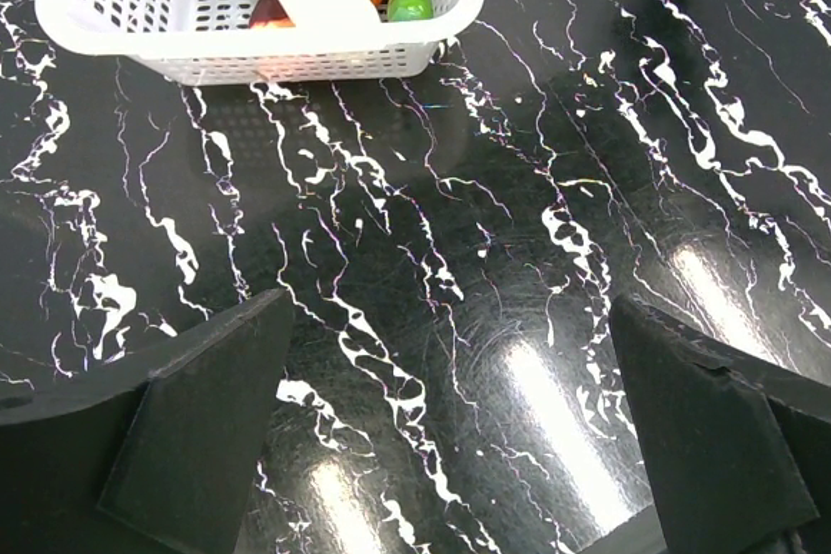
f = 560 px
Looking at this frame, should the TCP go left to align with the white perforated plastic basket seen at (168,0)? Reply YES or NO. YES
